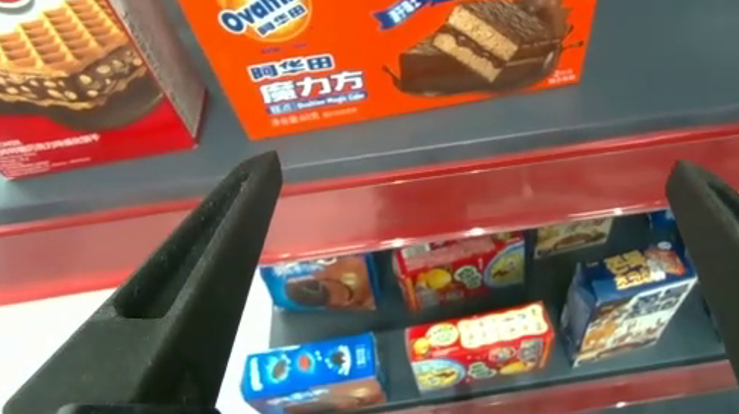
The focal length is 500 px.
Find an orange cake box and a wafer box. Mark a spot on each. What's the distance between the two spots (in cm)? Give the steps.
Orange cake box: at (364, 21), depth ~ 21.2 cm
Wafer box: at (78, 90), depth ~ 21.9 cm
Gap in the image plane ~ 13.1 cm
Depth gap = 21.9 - 21.2 = 0.7 cm
Straight-line distance = sqrt(gap in the image plane**2 + depth gap**2) = sqrt(13.1**2 + 0.7**2) = 13.1 cm
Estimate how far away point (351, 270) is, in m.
0.595
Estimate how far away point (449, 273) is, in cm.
59.0
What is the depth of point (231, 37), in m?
0.209
